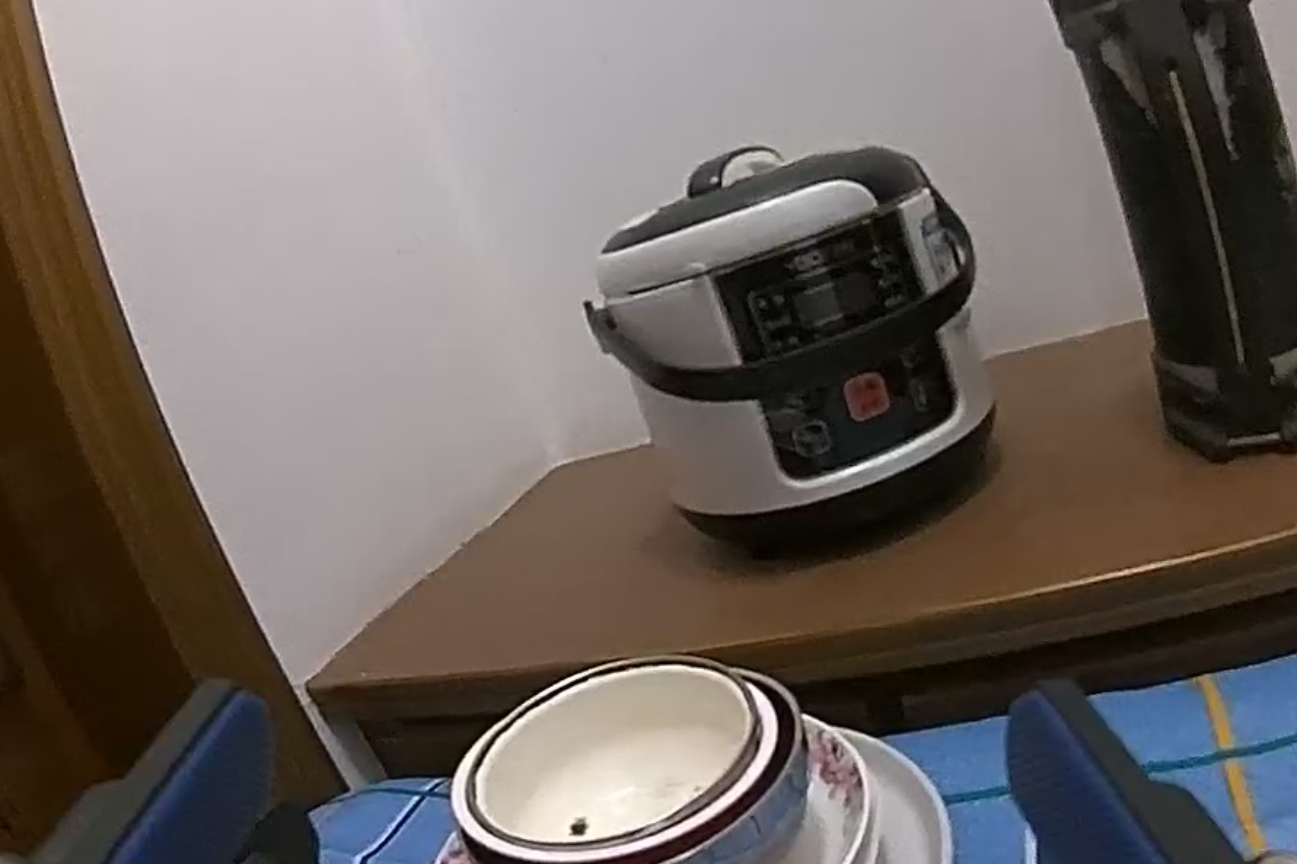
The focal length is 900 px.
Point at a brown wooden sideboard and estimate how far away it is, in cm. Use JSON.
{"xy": [1051, 547], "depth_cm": 39.7}
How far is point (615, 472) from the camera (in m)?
0.810
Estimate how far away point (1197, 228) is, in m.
0.356
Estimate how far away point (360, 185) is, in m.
0.723
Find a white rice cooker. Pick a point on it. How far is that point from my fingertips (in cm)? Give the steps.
Where the fingertips would meet: pixel (639, 682), depth ≈ 12.9 cm
White rice cooker: pixel (784, 316), depth ≈ 44.4 cm
Ahead = object depth - fingertip depth = 44.4 - 12.9 = 31.5 cm
Right of the fingertips ≈ 7.6 cm
Down from the fingertips ≈ -9.7 cm
Straight-line distance = sqrt(ahead^2 + right^2 + down^2) = sqrt(31.5^2 + 7.6^2 + (-9.7)^2) = 33.8 cm
